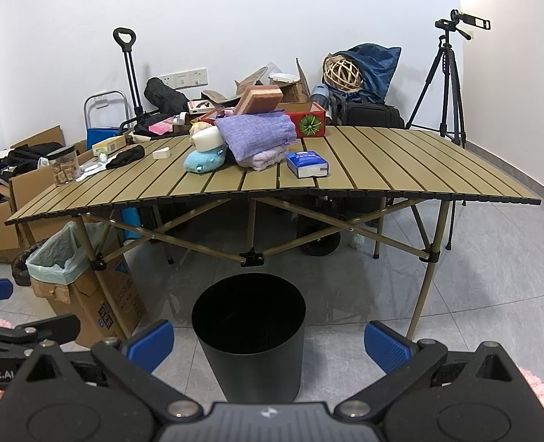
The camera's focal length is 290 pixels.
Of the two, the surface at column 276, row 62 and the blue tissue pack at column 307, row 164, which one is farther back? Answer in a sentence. Between the surface at column 276, row 62 and the blue tissue pack at column 307, row 164, the one lying at greater depth is the surface at column 276, row 62.
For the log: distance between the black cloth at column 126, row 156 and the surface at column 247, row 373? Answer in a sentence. A straight line from the black cloth at column 126, row 156 to the surface at column 247, row 373 would be 60.7 cm long.
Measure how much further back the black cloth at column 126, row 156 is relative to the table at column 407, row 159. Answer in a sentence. Behind the table at column 407, row 159, at a greater camera distance, sits the black cloth at column 126, row 156, by 12.7 cm.
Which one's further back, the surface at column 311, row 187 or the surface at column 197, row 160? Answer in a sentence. Between the surface at column 197, row 160 and the surface at column 311, row 187, the one that lies farther from the camera is the surface at column 197, row 160.
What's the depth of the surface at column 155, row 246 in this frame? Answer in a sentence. The image puts the surface at column 155, row 246 at a depth of 127.3 cm.
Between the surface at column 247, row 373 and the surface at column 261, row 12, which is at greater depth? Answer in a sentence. Between the surface at column 247, row 373 and the surface at column 261, row 12, the more distant from the lens is the surface at column 261, row 12.
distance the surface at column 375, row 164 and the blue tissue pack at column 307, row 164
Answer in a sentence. The Euclidean distance from the surface at column 375, row 164 to the blue tissue pack at column 307, row 164 measures 16.1 cm.
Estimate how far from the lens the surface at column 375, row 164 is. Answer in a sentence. The surface at column 375, row 164 lies at roughly 53.9 cm from the camera.
